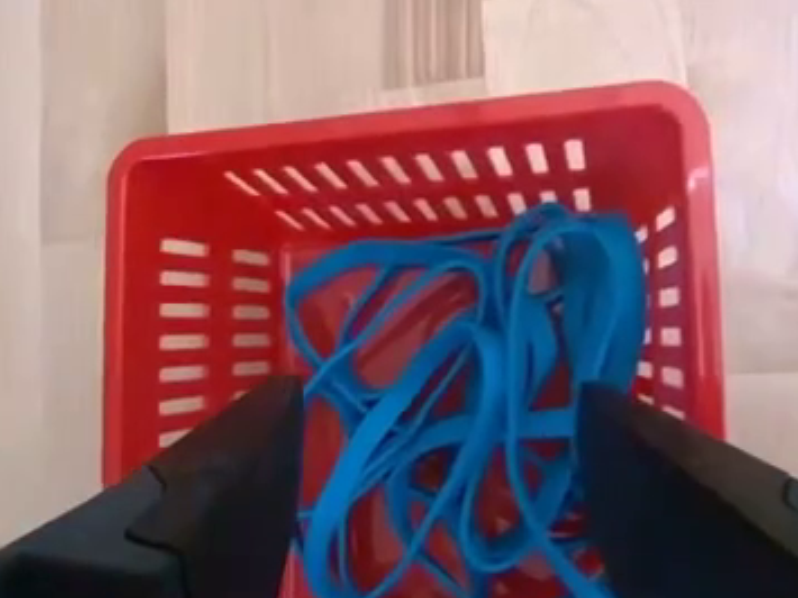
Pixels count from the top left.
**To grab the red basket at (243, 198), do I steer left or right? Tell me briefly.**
Left, as far as I can tell.

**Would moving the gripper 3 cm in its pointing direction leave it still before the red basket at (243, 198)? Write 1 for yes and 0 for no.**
1

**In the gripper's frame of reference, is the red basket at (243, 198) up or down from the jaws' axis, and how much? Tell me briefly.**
About 1.6 cm up.

